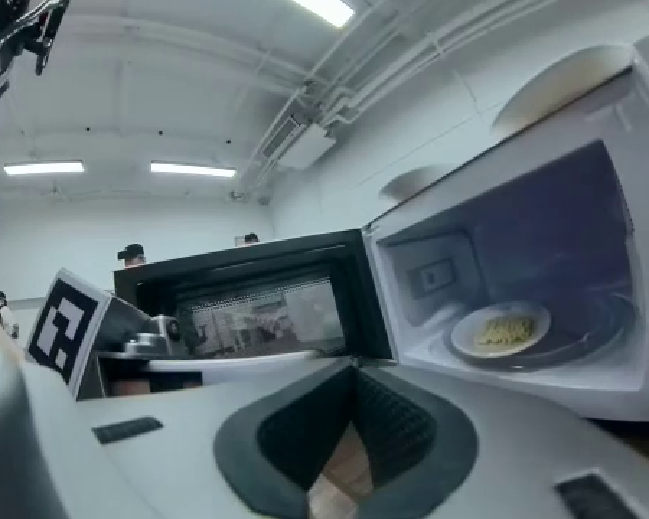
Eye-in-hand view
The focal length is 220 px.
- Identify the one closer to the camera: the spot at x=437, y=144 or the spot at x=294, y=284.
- The spot at x=294, y=284, it seems.
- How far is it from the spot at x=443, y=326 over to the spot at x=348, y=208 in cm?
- roughly 287.3 cm
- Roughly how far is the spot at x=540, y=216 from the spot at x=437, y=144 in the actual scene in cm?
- 217.8 cm or so.
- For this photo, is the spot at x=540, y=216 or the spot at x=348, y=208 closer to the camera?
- The spot at x=540, y=216 is closest.
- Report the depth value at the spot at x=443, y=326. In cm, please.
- The camera is 31.8 cm from the spot at x=443, y=326.
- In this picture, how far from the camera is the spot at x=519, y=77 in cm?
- Roughly 111.0 cm from the viewpoint.
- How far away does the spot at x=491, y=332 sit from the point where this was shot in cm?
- Close to 20.7 cm.
